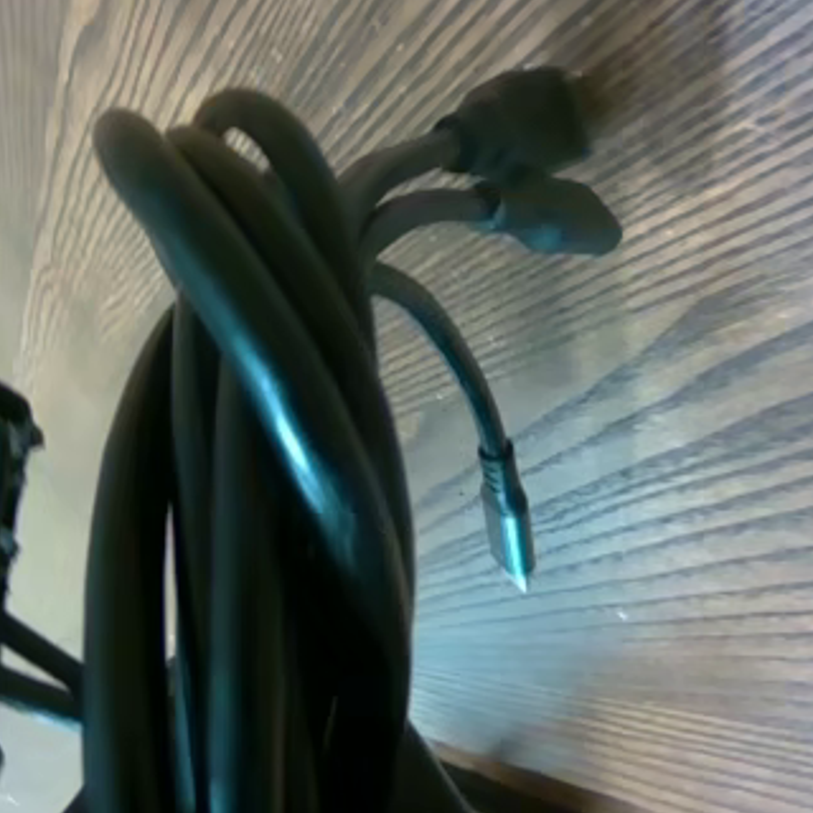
Question: For a two-finger grasp, how wide is the smaller plug at column 555, row 214?
Answer: Probably around 0.5 inches.

Question: Report the depth value at the smaller plug at column 555, row 214.
Answer: Close to 6.0 inches.

